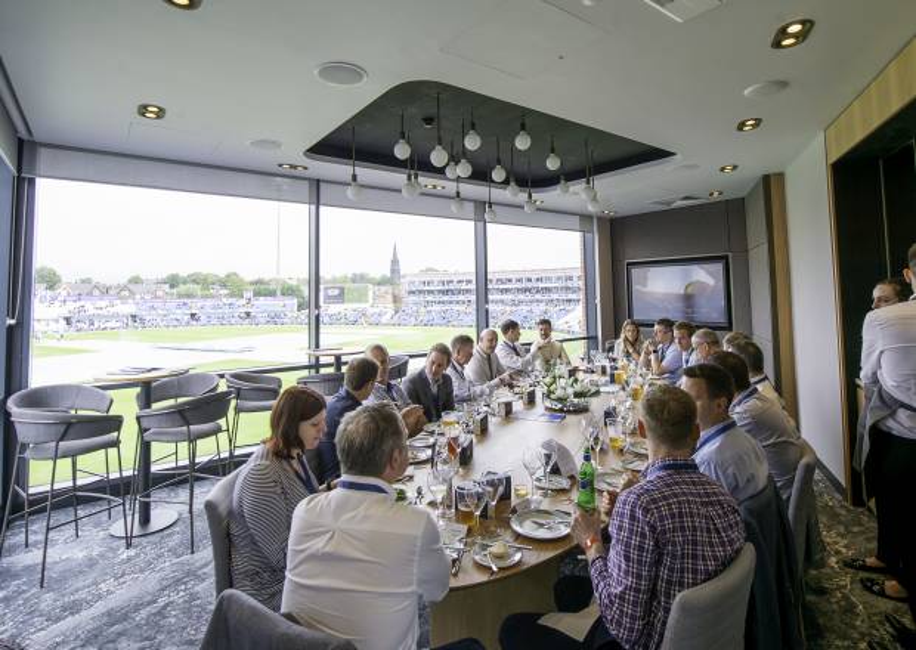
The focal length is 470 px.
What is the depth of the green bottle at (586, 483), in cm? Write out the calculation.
Edge pixels: (586, 447), (586, 511)
Real size ≈ 24.2 cm
Size in the image = 511 − 447 = 64 px
Distance = focal length × real size / size in the image = 470 × 24.2 / 64 = 177.7 cm
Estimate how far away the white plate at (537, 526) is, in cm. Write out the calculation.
Edge pixels: (509, 523), (571, 523)
Real size ≈ 22.3 cm
Size in the image = 571 − 509 = 62 px
Distance = focal length × real size / size in the image = 470 × 22.3 / 62 = 169.0 cm
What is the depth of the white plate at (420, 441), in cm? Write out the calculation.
Edge pixels: (408, 439), (435, 441)
Real size ≈ 15.6 cm
Size in the image = √((435 − 408)² + (441 − 439)²) = 27 px
Distance = focal length × real size / size in the image = 470 × 15.6 / 27 = 271.6 cm
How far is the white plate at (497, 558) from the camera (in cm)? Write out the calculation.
Edge pixels: (473, 558), (523, 552)
Real size ≈ 15.7 cm
Size in the image = √((523 − 473)² + (558 − 552)²) = 50 px
Distance = focal length × real size / size in the image = 470 × 15.7 / 50 = 147.6 cm
